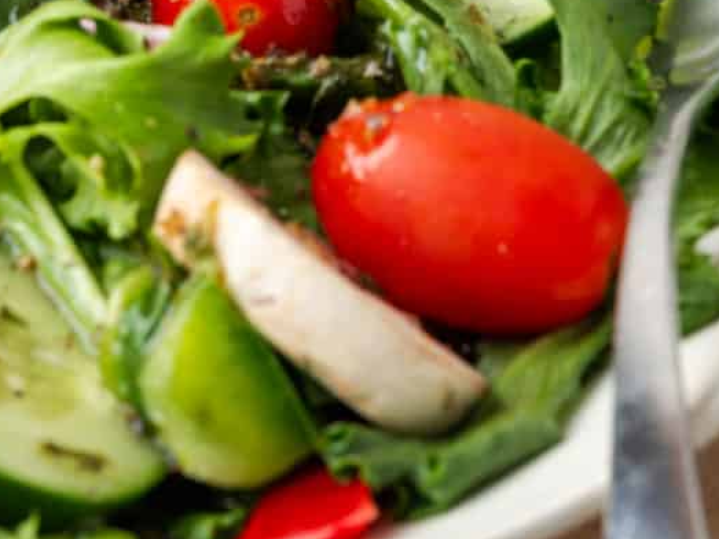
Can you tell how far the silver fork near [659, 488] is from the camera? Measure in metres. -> 0.50 m
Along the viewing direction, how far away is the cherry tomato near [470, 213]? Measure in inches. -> 21 in
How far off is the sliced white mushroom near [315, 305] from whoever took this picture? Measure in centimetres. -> 53 cm
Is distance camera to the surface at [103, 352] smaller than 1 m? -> Yes
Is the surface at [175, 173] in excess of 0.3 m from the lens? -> Yes
